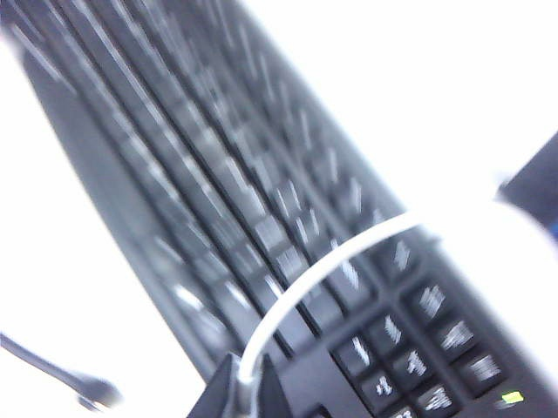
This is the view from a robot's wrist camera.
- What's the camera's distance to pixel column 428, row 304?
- About 20.8 cm.
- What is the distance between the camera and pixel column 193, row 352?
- About 23.3 cm.
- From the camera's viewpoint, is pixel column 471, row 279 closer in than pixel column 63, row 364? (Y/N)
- Y.
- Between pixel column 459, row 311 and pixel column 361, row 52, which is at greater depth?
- Pixel column 361, row 52.
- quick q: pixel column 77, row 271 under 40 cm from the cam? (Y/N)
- Y.
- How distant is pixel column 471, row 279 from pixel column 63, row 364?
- About 27.2 cm.
